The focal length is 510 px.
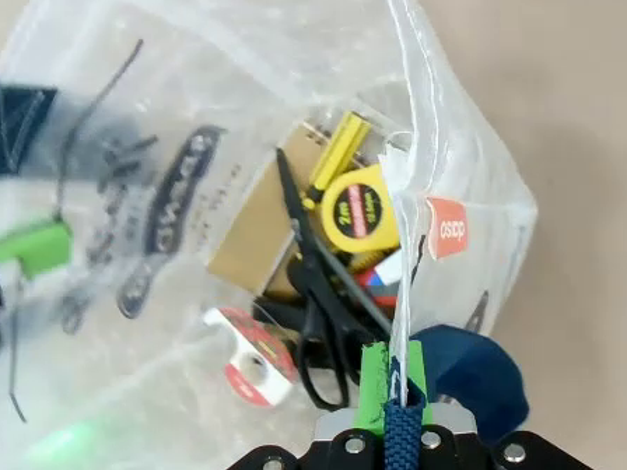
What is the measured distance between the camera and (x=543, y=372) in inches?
14.02

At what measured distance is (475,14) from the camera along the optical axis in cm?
36.4

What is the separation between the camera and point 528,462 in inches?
3.47

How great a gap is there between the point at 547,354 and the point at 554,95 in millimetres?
199

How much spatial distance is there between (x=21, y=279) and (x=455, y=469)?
17.4 cm

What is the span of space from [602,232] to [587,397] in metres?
0.131

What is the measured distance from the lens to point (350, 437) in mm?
106

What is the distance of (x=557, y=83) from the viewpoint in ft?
1.120

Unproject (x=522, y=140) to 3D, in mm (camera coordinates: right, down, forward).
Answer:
(155, -72, 353)

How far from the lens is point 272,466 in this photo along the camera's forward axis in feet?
0.326

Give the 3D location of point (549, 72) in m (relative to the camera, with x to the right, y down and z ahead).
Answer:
(0.176, -0.126, 0.343)

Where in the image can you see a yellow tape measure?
(357, 210)

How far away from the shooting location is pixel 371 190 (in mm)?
323

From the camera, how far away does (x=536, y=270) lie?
35.4 centimetres

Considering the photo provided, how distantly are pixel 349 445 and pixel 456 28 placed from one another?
354 millimetres
